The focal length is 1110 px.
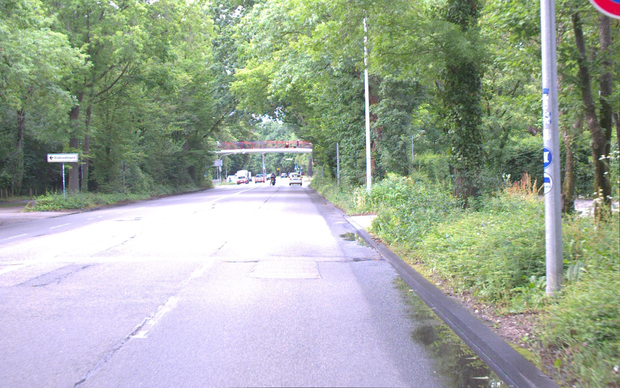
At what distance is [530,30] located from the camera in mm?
12204

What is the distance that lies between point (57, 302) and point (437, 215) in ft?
25.3

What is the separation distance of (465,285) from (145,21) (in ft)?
149

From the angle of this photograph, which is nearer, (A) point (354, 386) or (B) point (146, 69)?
(A) point (354, 386)

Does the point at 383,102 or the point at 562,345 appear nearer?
the point at 562,345

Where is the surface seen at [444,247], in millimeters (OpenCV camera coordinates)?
(1765, 733, 14288)

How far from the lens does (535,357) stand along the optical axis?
27.2ft

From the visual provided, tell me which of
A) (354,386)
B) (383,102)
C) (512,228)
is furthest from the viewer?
(383,102)

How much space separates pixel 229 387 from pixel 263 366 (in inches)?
36.0

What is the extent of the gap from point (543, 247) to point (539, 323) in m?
2.16

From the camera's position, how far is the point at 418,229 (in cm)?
1862

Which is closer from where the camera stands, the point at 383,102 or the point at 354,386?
the point at 354,386

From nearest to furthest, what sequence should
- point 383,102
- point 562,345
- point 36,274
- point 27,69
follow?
point 562,345
point 36,274
point 27,69
point 383,102

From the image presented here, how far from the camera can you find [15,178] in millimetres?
77895

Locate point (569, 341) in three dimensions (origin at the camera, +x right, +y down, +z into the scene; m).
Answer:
(1.91, 1.10, 8.08)

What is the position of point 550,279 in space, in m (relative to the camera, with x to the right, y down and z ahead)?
(2.41, 0.88, 10.99)

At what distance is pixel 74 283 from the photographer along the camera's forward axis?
14632 millimetres

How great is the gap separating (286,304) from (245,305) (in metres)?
0.47

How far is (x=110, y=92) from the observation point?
216 ft

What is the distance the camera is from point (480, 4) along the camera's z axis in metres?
20.2

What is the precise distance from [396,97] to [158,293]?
24883 mm

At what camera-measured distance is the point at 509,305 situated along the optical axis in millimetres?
10943

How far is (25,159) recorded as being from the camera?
236 feet
